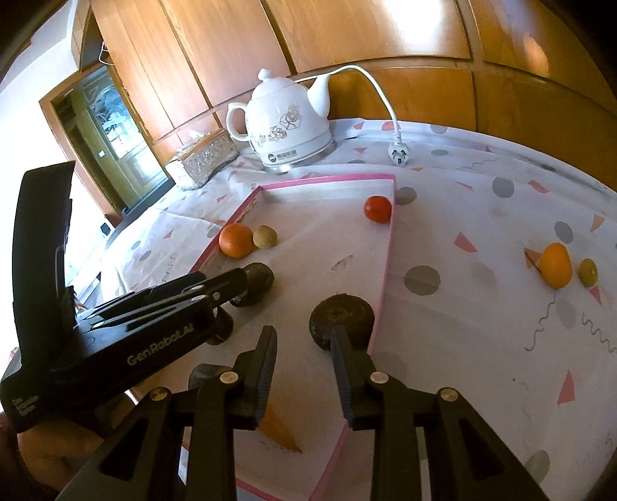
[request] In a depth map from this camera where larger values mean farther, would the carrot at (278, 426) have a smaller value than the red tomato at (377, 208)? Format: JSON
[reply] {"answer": "yes"}
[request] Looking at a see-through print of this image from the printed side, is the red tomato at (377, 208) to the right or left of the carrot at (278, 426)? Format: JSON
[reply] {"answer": "right"}
